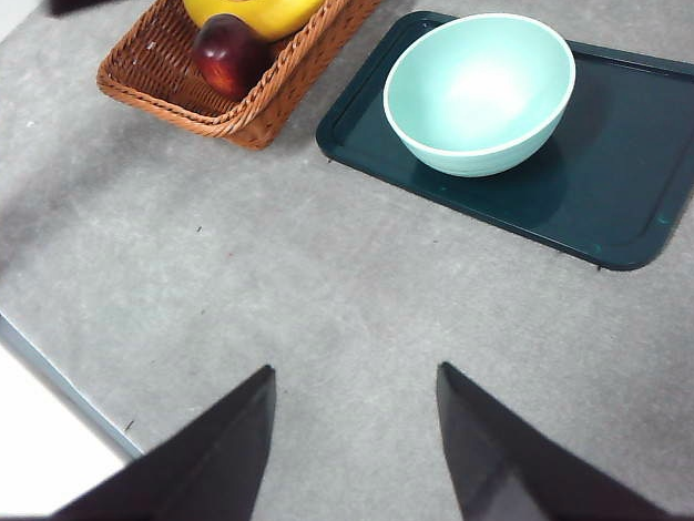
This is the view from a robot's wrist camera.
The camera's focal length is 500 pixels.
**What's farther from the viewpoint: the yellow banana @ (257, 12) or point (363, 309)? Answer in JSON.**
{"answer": "yellow banana @ (257, 12)"}

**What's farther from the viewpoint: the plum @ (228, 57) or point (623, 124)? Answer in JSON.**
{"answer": "plum @ (228, 57)"}

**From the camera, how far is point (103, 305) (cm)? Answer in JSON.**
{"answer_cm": 41.2}

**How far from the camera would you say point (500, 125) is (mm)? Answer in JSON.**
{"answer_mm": 364}

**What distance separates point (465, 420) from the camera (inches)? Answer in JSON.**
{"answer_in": 3.8}

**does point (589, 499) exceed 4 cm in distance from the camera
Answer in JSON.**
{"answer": true}

